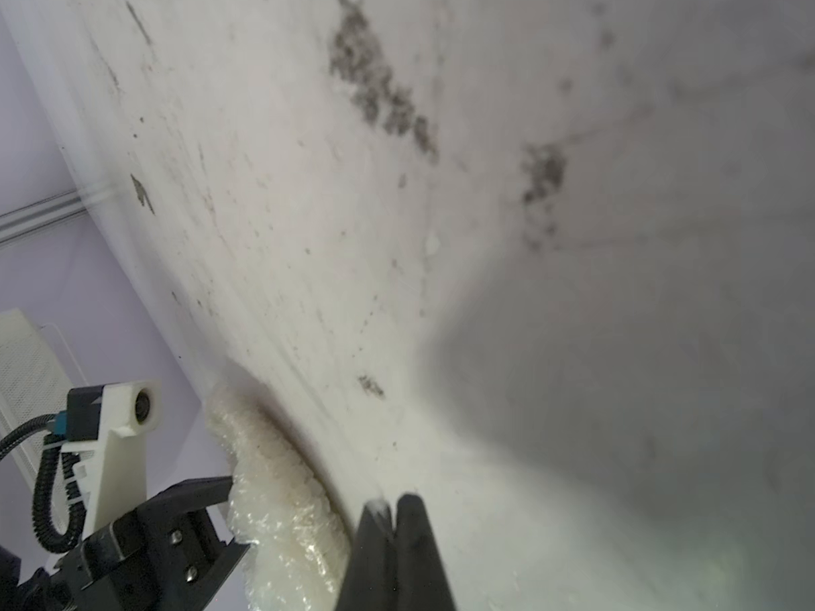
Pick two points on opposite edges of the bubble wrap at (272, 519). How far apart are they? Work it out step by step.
True size ~ 5.5 cm
Endpoints: (231, 530), (330, 504)
Size in the image = sqrt((330 - 231)**2 + (530 - 504)**2) = 102 px
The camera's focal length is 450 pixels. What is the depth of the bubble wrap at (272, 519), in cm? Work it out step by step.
Depth = focal length * true size / size in the image = 450 * 5.5 / 102 = 24.3 cm
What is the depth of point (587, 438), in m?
0.072
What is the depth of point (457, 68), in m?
0.060
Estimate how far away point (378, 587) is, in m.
0.070
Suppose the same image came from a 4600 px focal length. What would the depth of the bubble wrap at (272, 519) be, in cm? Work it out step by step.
Depth = focal length * true size / size in the image = 4600 * 5.5 / 102 = 248.0 cm
